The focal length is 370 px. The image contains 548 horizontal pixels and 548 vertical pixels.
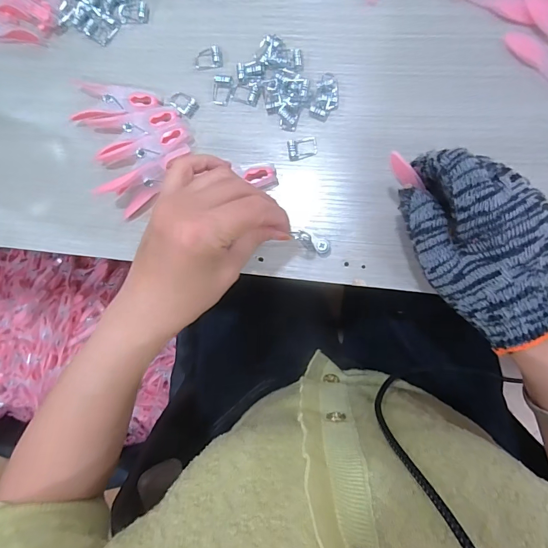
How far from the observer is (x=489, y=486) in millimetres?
200

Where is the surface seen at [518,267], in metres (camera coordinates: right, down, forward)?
(0.144, -0.004, 0.216)

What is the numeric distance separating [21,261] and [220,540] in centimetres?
83.7

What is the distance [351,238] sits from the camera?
0.963ft

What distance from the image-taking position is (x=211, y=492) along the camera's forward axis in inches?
8.65

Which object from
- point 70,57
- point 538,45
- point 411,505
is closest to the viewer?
point 411,505

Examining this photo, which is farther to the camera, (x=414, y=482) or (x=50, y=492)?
(x=50, y=492)

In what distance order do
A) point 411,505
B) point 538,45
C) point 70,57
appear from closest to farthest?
point 411,505 → point 538,45 → point 70,57

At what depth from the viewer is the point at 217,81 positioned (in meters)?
0.31

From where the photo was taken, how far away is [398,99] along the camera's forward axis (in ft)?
0.96

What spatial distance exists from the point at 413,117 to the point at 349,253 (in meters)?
0.12

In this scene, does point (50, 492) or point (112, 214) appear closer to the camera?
point (50, 492)

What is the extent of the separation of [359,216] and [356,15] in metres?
0.16

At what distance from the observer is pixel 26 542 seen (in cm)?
23.9

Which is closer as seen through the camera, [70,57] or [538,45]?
[538,45]

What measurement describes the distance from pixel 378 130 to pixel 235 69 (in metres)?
0.13

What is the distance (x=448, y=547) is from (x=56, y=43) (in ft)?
1.53

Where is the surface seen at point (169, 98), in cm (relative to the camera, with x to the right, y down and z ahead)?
(-9.0, -15.0, 31.5)

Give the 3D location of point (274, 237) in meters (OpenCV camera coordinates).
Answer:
(0.000, -0.026, 0.261)

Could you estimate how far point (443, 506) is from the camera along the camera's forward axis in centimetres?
18.4

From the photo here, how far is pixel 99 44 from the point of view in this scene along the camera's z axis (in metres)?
0.33

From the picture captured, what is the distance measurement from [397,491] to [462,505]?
32 mm

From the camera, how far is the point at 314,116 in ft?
0.97
